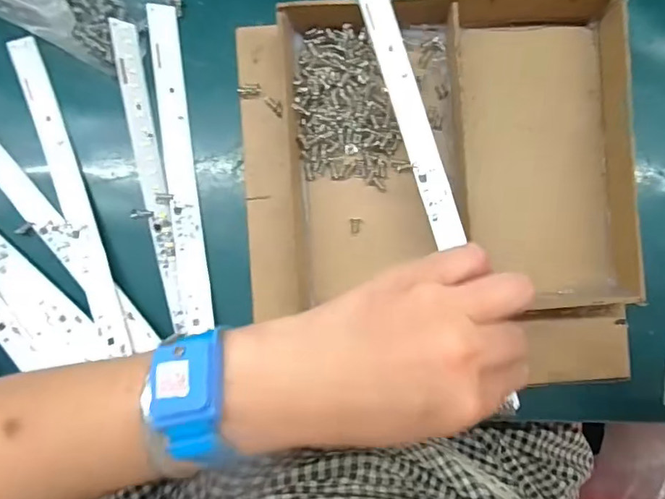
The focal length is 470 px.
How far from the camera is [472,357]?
190mm

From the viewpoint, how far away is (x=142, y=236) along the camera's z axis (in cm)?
32.6

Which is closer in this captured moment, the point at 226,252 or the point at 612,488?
the point at 226,252

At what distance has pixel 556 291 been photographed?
0.31m

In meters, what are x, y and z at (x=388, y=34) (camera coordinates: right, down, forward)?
(0.037, -0.134, 0.296)

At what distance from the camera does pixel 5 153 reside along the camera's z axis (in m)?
0.36

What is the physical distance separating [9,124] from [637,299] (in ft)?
1.42

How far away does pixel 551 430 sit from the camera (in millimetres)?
402

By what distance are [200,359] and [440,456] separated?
24.7cm

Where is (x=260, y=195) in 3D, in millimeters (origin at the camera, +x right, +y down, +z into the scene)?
(-47, -37, 335)

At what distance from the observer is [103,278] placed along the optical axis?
0.33m

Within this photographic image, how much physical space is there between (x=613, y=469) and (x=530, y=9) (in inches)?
26.39

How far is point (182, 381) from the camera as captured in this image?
7.70 inches

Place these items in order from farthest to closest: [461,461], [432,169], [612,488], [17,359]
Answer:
[612,488] → [461,461] → [17,359] → [432,169]

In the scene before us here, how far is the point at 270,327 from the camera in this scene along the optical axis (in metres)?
0.22

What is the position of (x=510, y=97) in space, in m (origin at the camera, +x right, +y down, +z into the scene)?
(0.124, -0.104, 0.316)

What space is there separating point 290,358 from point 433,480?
220 mm

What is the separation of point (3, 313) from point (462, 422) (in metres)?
0.31

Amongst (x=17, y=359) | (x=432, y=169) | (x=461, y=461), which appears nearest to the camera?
(x=432, y=169)

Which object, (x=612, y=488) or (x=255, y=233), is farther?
(x=612, y=488)

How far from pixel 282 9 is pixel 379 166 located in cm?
11.5

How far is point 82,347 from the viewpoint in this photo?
326 mm

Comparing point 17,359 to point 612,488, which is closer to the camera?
point 17,359
